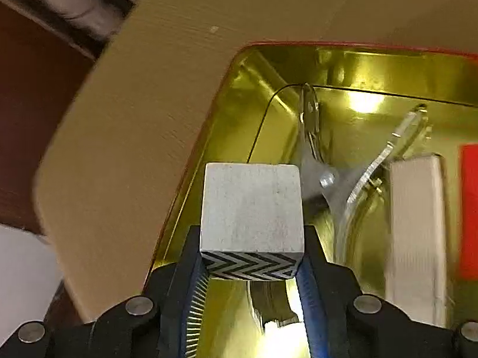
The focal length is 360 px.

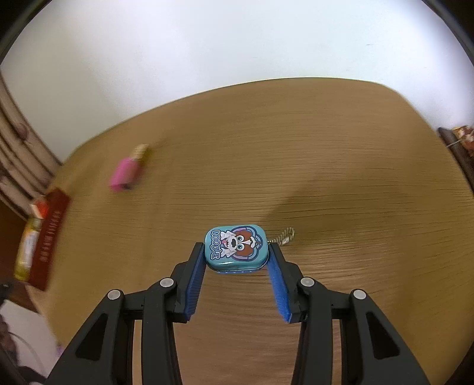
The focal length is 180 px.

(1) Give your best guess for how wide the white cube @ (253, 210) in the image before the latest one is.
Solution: The width of the white cube @ (253, 210) in the image before the latest one is 0.029 m.
